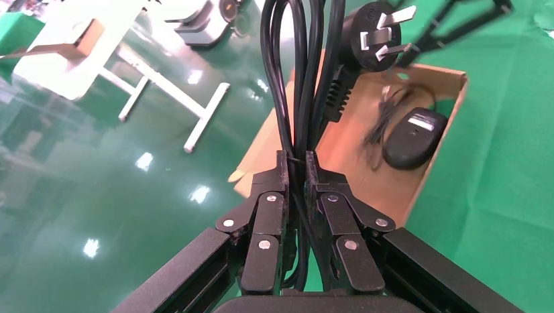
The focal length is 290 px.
Would point (529, 253) be farther from the viewpoint than point (547, 90)? True or false? False
How far is the box seen at (396, 188) from where the picture was taken? 0.401 m
Given the mouse seen at (413, 128) and point (200, 30), return the one closer to the camera. The mouse seen at (413, 128)
Pick the farther one: point (98, 40) or point (413, 127). Point (98, 40)
